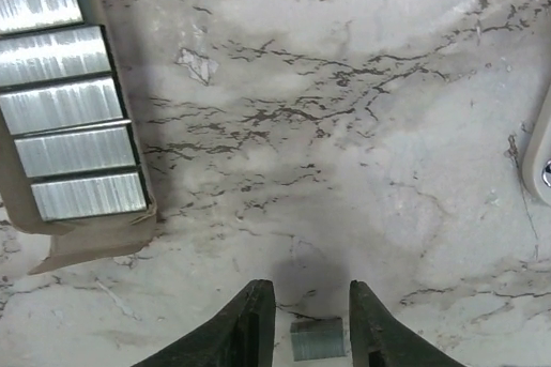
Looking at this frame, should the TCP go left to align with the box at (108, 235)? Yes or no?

Yes.

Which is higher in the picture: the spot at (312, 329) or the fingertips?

The fingertips.

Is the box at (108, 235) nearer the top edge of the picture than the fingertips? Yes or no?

Yes.

